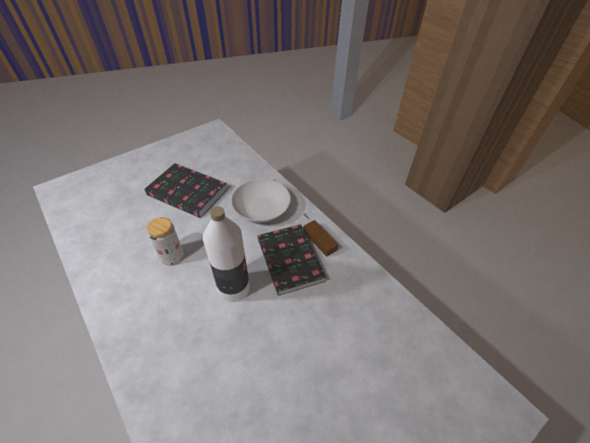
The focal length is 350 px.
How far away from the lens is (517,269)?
1.91 meters

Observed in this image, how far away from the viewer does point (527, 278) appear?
1.87 metres

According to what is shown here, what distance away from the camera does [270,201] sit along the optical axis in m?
1.19

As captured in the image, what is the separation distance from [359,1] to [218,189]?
179.2cm

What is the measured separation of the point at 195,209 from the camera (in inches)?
44.21

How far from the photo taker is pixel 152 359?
83.6 cm

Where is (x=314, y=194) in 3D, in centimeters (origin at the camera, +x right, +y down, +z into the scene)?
(13.0, -17.8, 227.8)

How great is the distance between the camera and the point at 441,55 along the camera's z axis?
85.67 inches

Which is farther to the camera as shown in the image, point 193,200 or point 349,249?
point 193,200

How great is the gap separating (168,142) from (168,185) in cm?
29.6

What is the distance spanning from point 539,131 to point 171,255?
213.9 cm

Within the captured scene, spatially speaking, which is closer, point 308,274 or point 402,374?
point 402,374

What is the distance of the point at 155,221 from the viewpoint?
93.9 cm

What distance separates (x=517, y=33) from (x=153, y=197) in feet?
5.19

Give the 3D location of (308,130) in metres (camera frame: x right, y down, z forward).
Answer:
(0.106, -0.720, 2.758)

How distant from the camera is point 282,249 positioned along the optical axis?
103.3 centimetres

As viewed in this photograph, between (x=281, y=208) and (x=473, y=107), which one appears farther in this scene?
(x=473, y=107)
